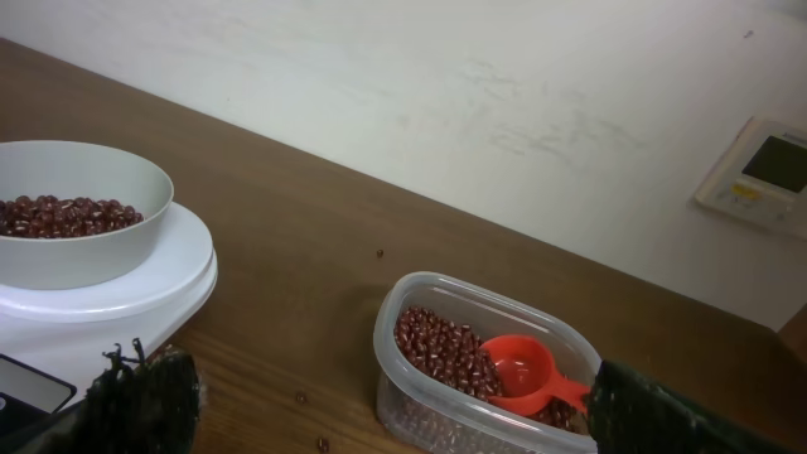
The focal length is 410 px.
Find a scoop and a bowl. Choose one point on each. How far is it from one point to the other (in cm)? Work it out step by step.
Scoop: pixel (534, 382), depth: about 28.5 cm
Bowl: pixel (48, 168), depth: about 28.7 cm
Gap in the image plane: about 37.5 cm
Depth gap = 28.7 - 28.5 = 0.2 cm
Total distance = sqrt(gap in the image plane^2 + depth gap^2) = sqrt(37.5^2 + 0.2^2) = 37.5 cm
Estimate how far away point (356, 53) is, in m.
0.562
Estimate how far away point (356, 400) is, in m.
0.289
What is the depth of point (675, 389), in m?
0.418
